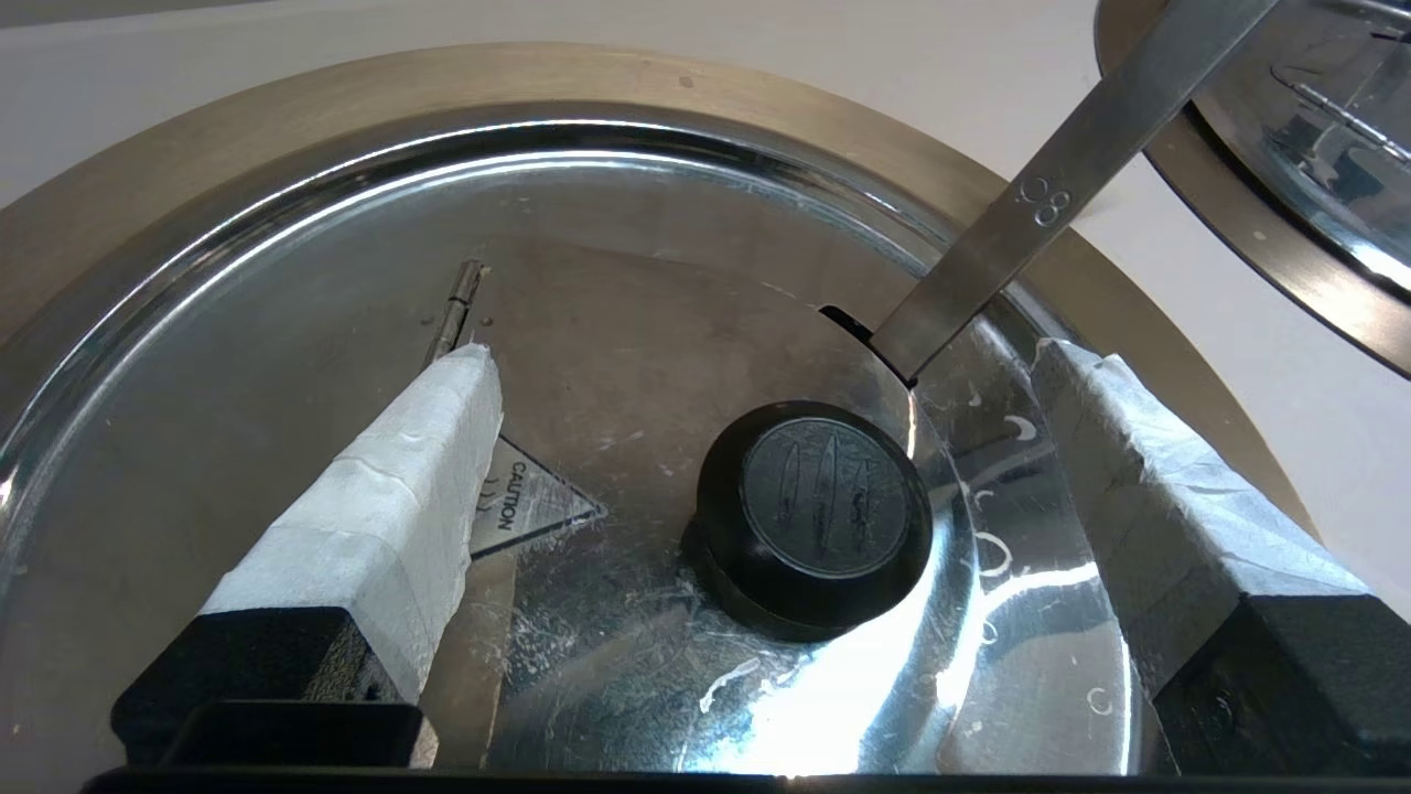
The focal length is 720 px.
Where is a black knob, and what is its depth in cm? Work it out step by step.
Position in the image: (806, 544)
Endpoints: (698, 495), (928, 552)
Apparent size = √((928 − 698)² + (552 − 495)²) = 237 px
Physical size ≈ 4.5 cm
Depth = focal length × physical size / apparent size = 720 × 4.5 / 237 = 13.7 cm
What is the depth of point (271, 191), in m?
0.175
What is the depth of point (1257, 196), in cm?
26.5
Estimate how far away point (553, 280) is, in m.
0.186
